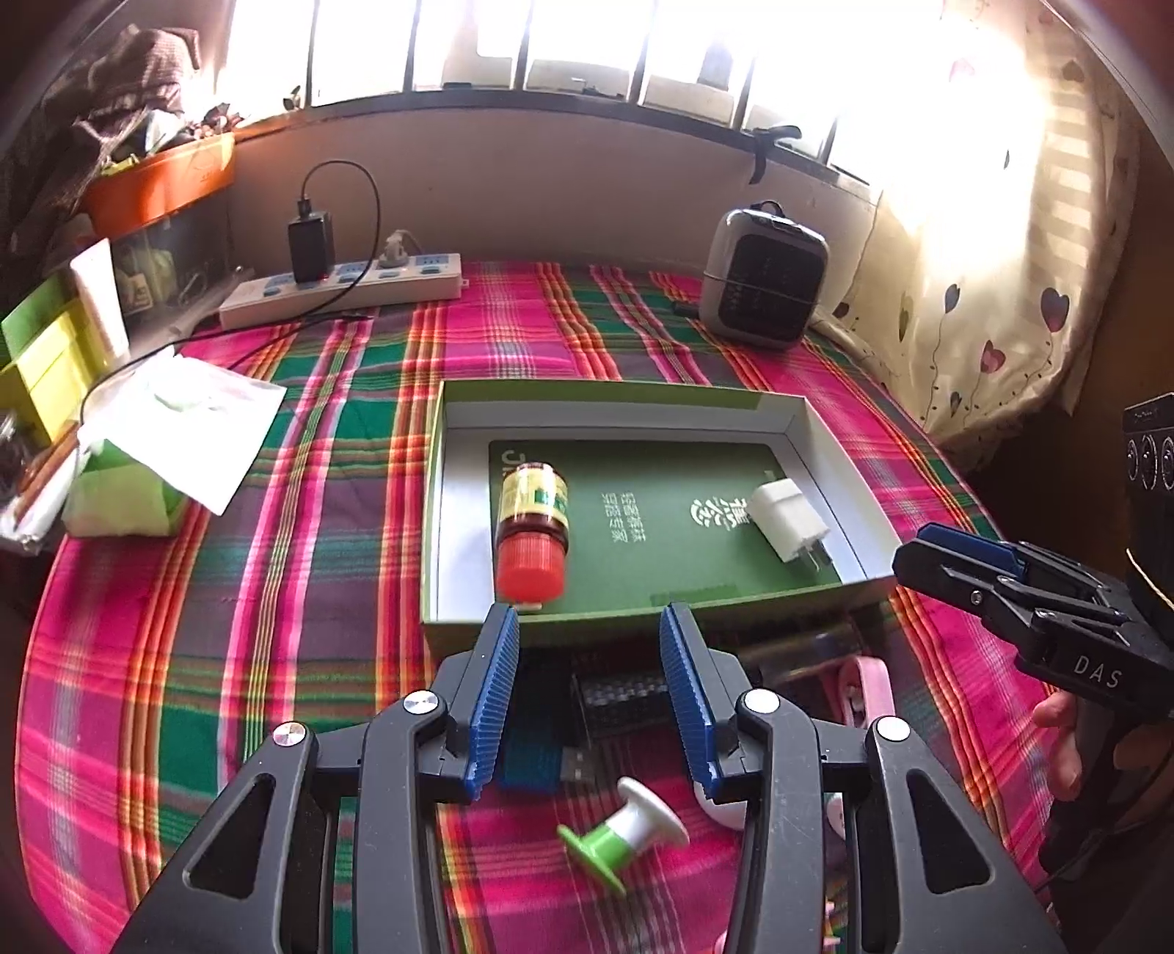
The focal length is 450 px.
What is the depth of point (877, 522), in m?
0.223
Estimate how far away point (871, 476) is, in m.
0.304
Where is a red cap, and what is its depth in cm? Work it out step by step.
Pixel: (532, 572)
Edge pixels: (530, 532), (530, 603)
Size in the image = 603 − 532 = 71 px
Actual size ≈ 2.8 cm
Distance = focal length × actual size / size in the image = 450 × 2.8 / 71 = 17.7 cm
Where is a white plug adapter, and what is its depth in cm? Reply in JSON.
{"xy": [789, 519], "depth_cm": 22.5}
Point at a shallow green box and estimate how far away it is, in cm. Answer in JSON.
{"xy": [646, 622], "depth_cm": 16.3}
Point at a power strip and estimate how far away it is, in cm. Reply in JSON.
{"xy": [403, 286], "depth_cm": 36.4}
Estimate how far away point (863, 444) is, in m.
0.332
